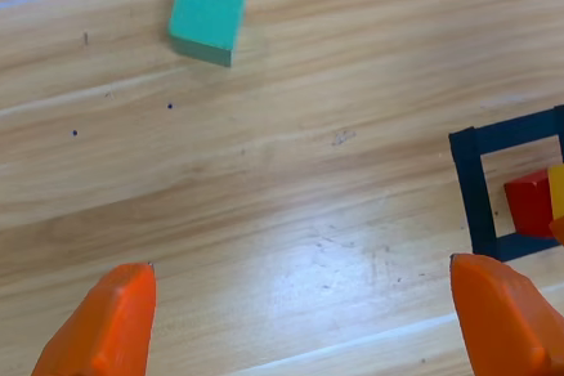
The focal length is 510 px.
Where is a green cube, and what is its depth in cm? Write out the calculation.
Location: (206, 16)
Edge pixels: (173, 9), (239, 26)
Span in the image = √((239 - 173)² + (26 - 9)²) = 68 px
True span ≈ 4.1 cm
Depth = focal length × true span / span in the image = 510 × 4.1 / 68 = 30.8 cm
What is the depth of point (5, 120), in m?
0.339
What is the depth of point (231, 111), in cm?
35.1
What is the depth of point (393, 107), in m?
0.361
